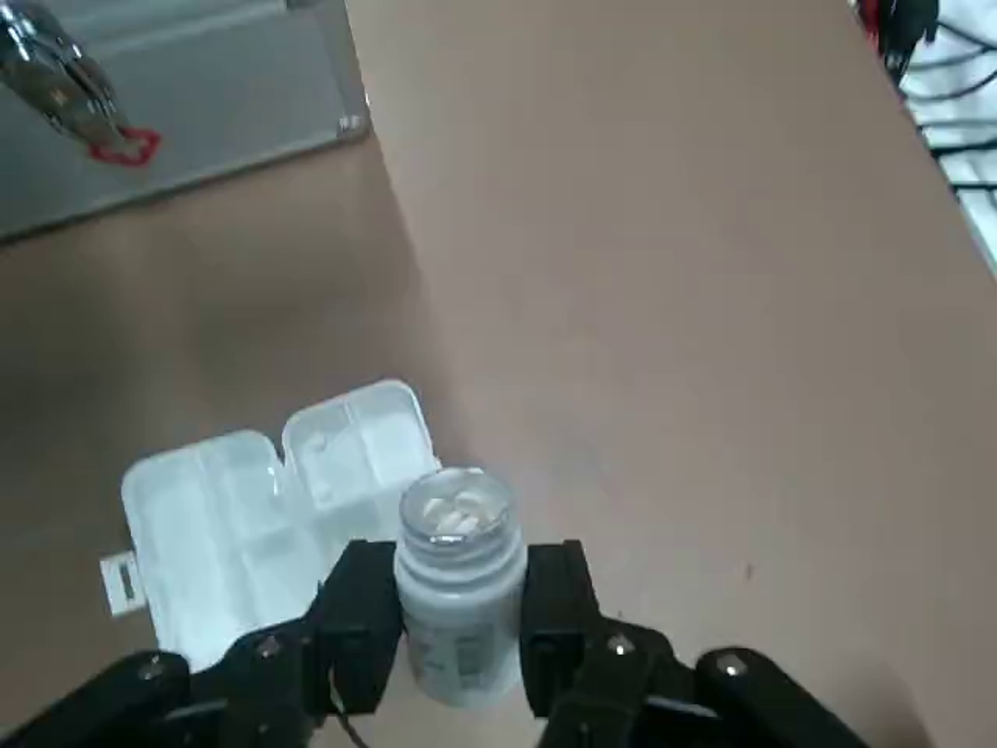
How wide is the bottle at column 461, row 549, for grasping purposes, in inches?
1.0

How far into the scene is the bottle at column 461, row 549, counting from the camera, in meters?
0.114

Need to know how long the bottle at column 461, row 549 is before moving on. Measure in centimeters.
5.3

